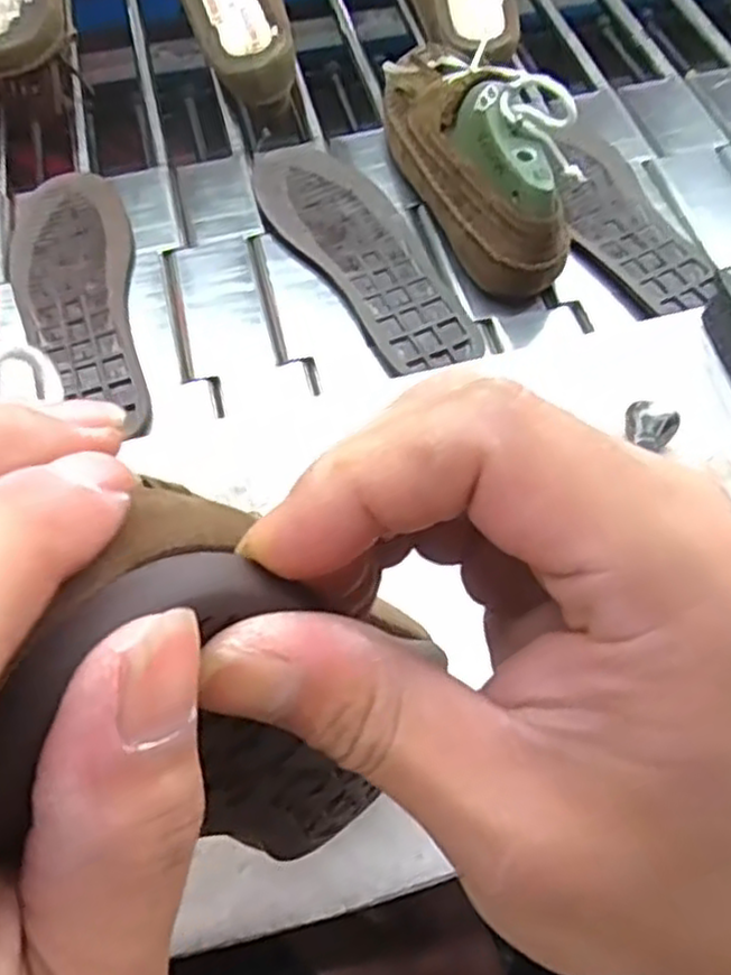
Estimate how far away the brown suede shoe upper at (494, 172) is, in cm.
57.6
